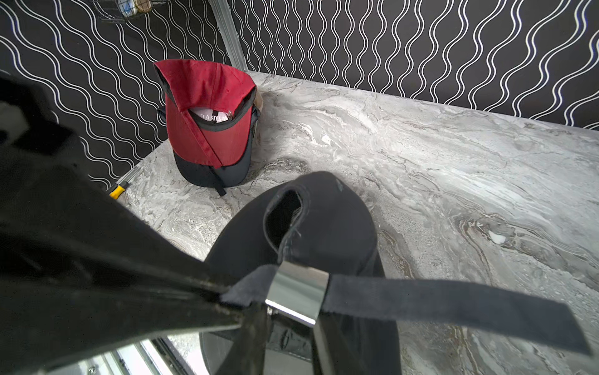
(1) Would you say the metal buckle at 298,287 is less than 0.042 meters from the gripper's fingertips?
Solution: yes
